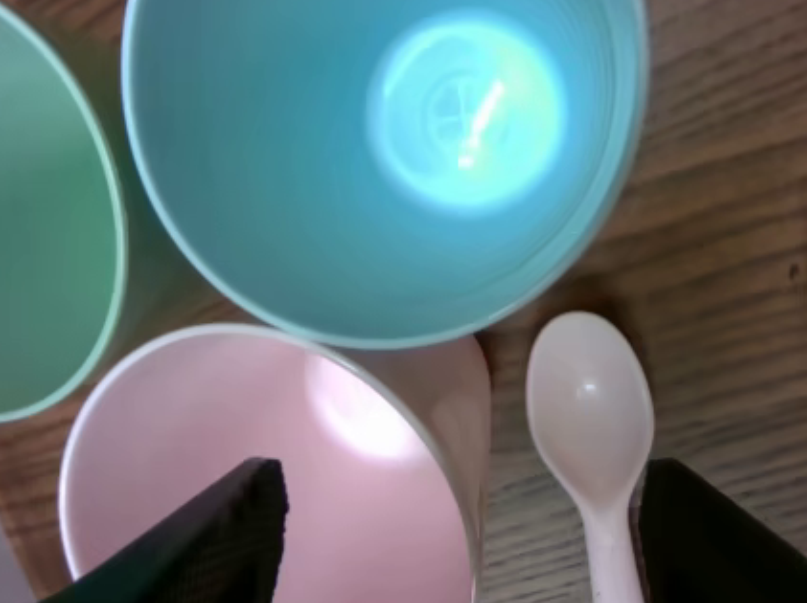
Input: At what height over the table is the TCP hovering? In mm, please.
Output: approximately 82 mm
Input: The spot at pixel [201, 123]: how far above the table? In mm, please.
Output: approximately 70 mm
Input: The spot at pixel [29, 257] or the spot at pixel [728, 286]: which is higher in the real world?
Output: the spot at pixel [29, 257]
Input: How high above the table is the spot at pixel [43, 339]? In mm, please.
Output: approximately 61 mm
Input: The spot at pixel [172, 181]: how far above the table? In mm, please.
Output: approximately 79 mm
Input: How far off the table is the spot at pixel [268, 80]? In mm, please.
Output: approximately 50 mm
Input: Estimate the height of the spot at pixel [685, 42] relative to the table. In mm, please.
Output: approximately 0 mm
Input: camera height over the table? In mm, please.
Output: approximately 168 mm
